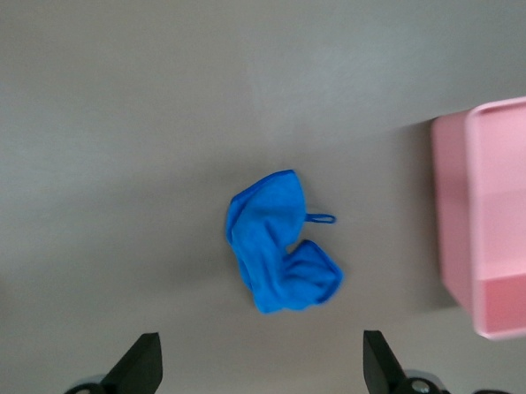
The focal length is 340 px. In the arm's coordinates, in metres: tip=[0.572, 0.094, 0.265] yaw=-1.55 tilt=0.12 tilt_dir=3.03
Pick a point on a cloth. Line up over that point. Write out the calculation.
Cloth: at (268, 215)
Going straight down, the gripper lands at: (275, 225)
Gap right in the image ≈ -0.008 m
Gap up in the image ≈ 0.009 m
Image right, in the arm's axes = (cos(yaw), sin(yaw)) = (cos(-1.55), sin(-1.55)) = (0.021, -1.000)
Image up, in the arm's axes = (-sin(yaw), cos(yaw)) = (1.000, 0.021)
Move = gap right × image right + gap up × image up = -0.008 × (0.021, -1.000) + 0.009 × (1.000, 0.021) = (0.009, 0.008) m
Goal = tip + move = (0.572, 0.094) + (0.009, 0.008) = (0.581, 0.102) m
Length of the move = √(0.009² + 0.008²) = 0.012 m
Lined up before the move (within 0.02 m)? 0.012 < 0.02, so yes
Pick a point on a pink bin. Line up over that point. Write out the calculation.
Pink bin: at (499, 150)
Going straight down, the gripper lands at: (275, 225)
Gap right in the image ≈ 0.266 m
Gap up in the image ≈ 0.072 m
Image right, in the arm's axes = (cos(yaw), sin(yaw)) = (cos(-1.55), sin(-1.55)) = (0.021, -1.000)
Image up, in the arm's axes = (-sin(yaw), cos(yaw)) = (1.000, 0.021)
Move = gap right × image right + gap up × image up = 0.266 × (0.021, -1.000) + 0.072 × (1.000, 0.021) = (0.078, -0.264) m
Goal = tip + move = (0.572, 0.094) + (0.078, -0.264) = (0.650, -0.170) m
Length of the move = √(0.078² + (-0.264)²) = 0.275 m
Lined up before the move (within 0.02 m)? 0.275 ≥ 0.02, so no
